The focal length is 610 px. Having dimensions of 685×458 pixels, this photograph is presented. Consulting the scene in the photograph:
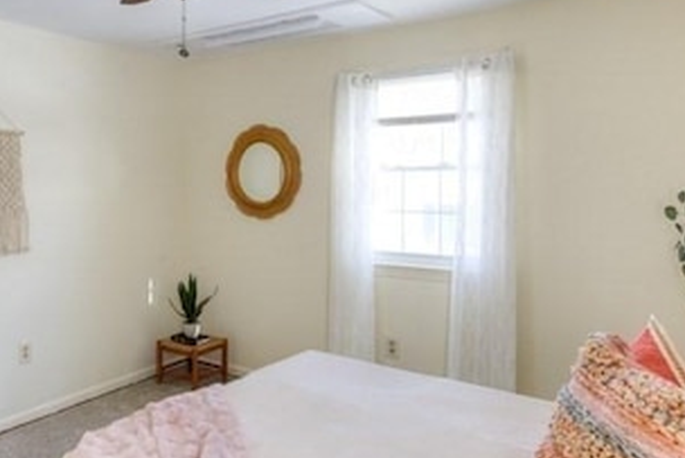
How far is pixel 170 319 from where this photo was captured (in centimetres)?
451

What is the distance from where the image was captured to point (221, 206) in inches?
177

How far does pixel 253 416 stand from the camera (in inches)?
84.6

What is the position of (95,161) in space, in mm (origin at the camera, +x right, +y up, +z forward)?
(-1654, 457, 3796)

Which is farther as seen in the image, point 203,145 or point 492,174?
point 203,145

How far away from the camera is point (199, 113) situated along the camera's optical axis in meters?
4.52

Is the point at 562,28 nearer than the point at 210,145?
Yes

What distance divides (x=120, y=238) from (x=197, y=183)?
0.81 m

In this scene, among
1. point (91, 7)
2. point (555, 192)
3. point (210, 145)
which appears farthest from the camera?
point (210, 145)

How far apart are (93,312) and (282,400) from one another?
208 centimetres

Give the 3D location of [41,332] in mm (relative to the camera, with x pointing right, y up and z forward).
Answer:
(-1867, -650, 3438)

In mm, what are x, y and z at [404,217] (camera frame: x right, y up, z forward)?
(333, 68, 3946)

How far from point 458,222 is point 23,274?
2.56m

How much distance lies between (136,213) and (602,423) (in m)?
3.43

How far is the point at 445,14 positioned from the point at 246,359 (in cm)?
264

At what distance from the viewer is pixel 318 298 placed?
164 inches

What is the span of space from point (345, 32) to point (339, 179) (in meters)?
0.92

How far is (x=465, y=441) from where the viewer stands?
2104 millimetres

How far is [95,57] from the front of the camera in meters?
3.77

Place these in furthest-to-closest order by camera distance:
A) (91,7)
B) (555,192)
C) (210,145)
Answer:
(210,145)
(555,192)
(91,7)

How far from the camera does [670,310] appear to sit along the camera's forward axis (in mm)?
3372

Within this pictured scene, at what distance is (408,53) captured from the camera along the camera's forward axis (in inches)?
151
